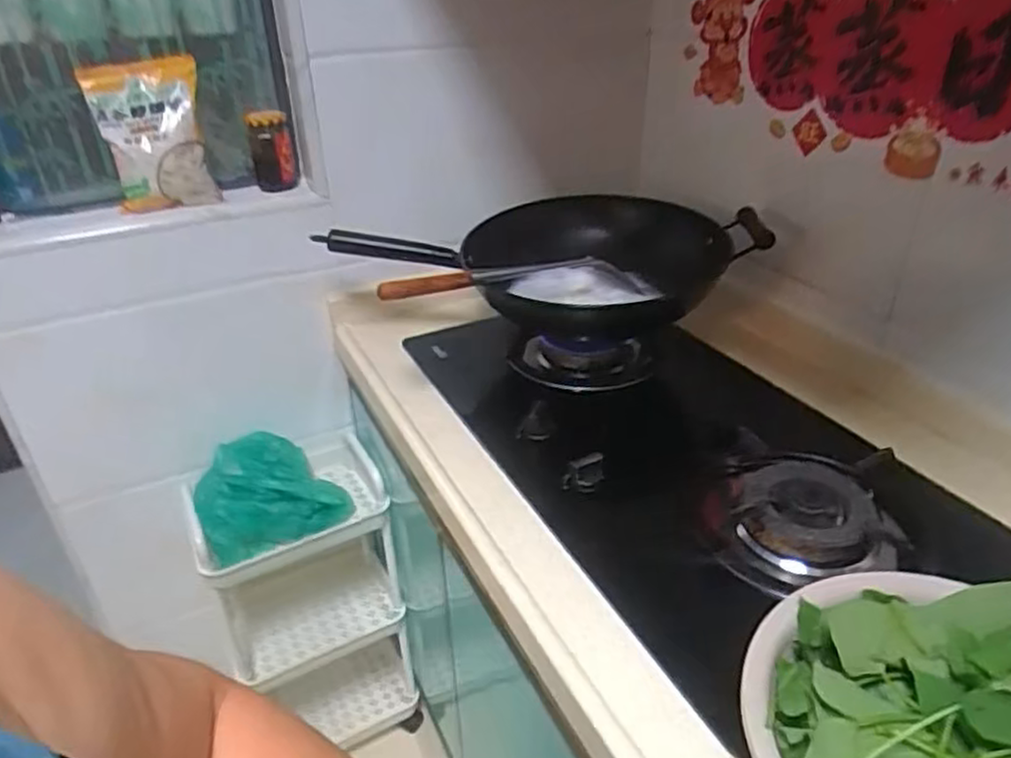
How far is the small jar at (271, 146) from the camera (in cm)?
109.9
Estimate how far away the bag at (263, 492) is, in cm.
112.5
